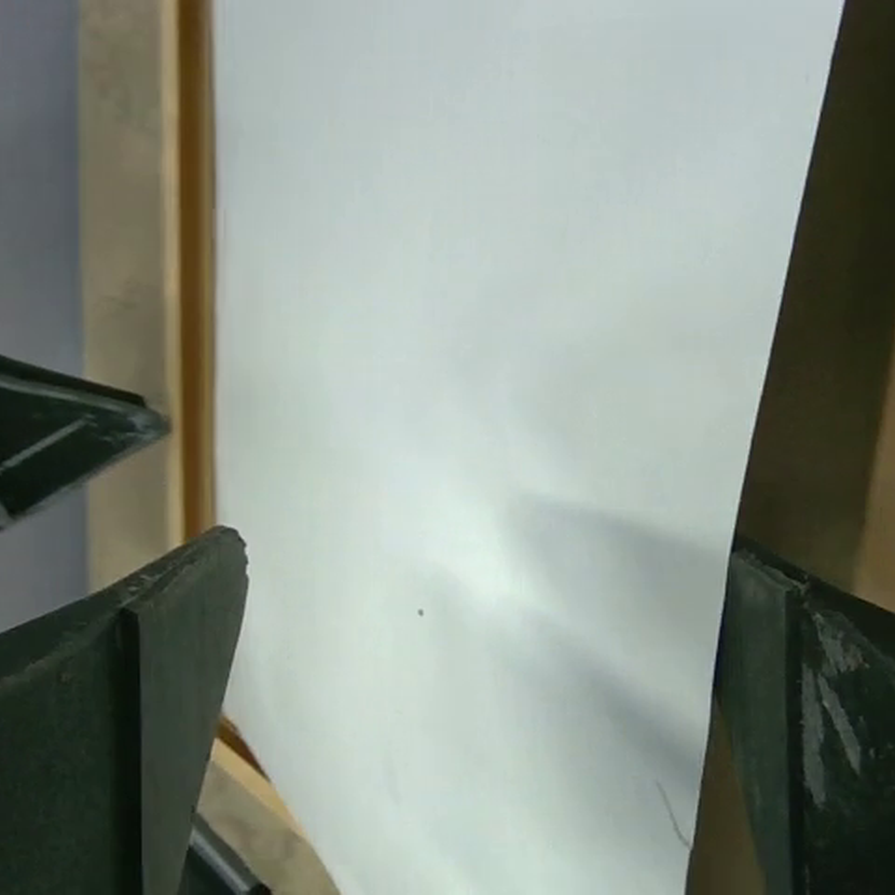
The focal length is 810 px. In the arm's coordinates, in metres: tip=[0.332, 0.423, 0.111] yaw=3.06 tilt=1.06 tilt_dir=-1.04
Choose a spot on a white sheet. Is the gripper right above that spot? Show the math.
White sheet: pixel (513, 166)
Where the gripper would land: (679, 502)
Error right in the picture ≈ -0.059 m
Error up in the picture ≈ 0.091 m
Picture right, in the arm's axes = (cos(yaw), sin(yaw)) = (cos(3.06), sin(3.06)) = (-0.997, 0.082)
Picture up, in the arm's axes = (-sin(yaw), cos(yaw)) = (-0.082, -0.997)
Move = error right · picture right + error up · picture up = -0.059 · (-0.997, 0.082) + 0.091 · (-0.082, -0.997) = (0.051, -0.096) m
New position = tip + move = (0.332, 0.423) + (0.051, -0.096) = (0.383, 0.327) m
Length of the move = √(0.051² + (-0.096)²) = 0.109 m
Lined up (within 0.02 m)? 0.109 ≥ 0.02, so no
